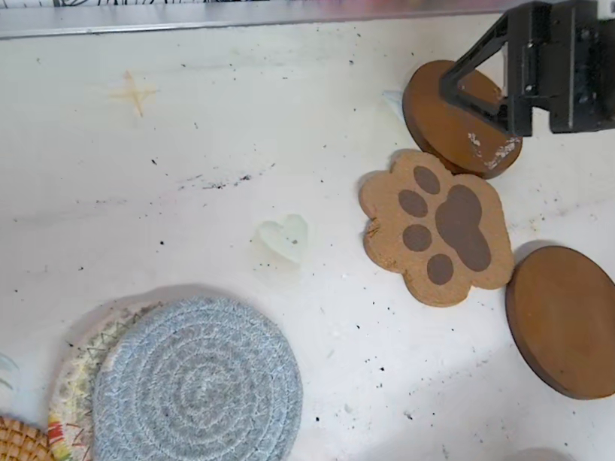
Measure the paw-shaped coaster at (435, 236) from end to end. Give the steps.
Physical span ≈ 11.8 cm
Edges: (415, 151), (451, 305)
Apparent span = √((451 - 415)² + (305 - 151)²) = 158 px
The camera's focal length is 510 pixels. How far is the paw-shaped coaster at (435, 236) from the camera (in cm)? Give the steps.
Distance = focal length × physical span / apparent span = 510 × 11.8 / 158 = 38.1 cm
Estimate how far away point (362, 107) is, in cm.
40.7
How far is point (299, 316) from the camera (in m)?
0.316
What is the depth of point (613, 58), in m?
0.270
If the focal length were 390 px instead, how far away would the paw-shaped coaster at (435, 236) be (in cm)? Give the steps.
Distance = focal length × physical span / apparent span = 390 × 11.8 / 158 = 29.1 cm
